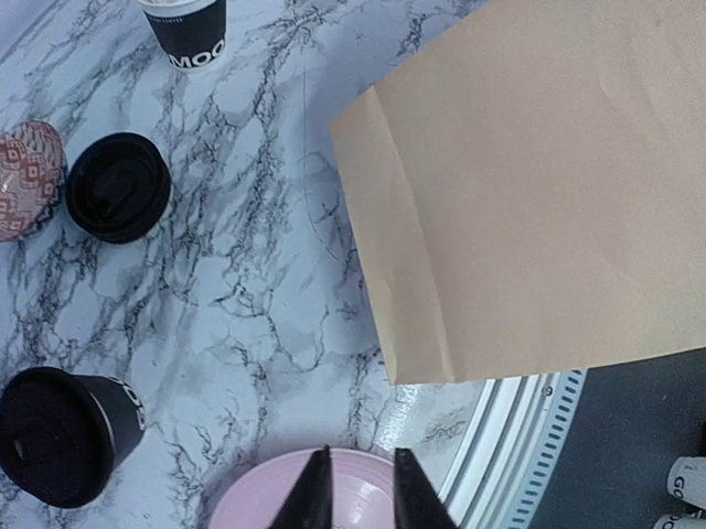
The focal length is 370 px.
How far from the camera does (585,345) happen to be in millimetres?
147

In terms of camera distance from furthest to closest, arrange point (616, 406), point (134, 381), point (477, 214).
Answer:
1. point (616, 406)
2. point (134, 381)
3. point (477, 214)

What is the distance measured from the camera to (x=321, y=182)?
329mm

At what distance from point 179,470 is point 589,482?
0.433 meters

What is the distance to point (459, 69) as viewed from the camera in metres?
0.189

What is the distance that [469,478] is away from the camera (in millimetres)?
305

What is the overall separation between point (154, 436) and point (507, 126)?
1.114 ft

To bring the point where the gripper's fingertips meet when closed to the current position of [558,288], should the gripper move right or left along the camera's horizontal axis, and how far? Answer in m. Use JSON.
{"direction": "right", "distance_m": 0.091}

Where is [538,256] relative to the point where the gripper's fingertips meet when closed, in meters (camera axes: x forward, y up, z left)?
(0.070, 0.060, -0.084)

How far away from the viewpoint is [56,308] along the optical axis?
26.1cm

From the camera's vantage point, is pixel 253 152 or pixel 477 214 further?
pixel 253 152

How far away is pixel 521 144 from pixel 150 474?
362 millimetres

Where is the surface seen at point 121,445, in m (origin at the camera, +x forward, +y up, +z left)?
(0.189, -0.113, 0.154)

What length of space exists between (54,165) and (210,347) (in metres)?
0.238

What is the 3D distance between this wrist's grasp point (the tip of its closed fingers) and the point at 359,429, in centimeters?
21.8

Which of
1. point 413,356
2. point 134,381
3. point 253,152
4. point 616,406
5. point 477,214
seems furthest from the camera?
point 616,406

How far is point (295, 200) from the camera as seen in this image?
322mm

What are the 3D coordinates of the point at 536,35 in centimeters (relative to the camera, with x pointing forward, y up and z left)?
(14.9, 12.0, -9.0)

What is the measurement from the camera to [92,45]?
309 millimetres

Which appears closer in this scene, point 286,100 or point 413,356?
point 413,356

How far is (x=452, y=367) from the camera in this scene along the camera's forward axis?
0.711ft

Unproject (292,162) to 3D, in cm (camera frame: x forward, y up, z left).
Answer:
(32.8, 10.0, 6.1)

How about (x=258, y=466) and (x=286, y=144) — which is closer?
(x=258, y=466)

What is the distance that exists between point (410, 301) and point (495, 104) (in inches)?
5.16

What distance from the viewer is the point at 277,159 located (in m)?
0.326

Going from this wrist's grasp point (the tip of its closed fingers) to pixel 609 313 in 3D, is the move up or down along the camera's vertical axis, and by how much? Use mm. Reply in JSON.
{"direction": "up", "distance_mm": 35}

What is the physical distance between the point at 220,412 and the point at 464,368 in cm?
19.8
